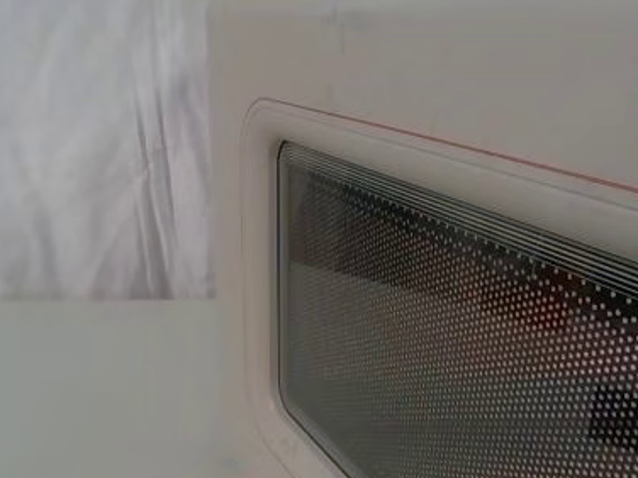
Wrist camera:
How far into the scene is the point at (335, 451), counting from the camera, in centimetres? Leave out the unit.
28.5
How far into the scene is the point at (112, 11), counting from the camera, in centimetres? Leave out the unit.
63.6
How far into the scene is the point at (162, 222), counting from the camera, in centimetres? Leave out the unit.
68.7
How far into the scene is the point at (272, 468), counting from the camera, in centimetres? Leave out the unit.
33.6
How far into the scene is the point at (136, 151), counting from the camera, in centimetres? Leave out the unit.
66.7
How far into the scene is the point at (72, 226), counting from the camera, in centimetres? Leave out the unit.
68.3
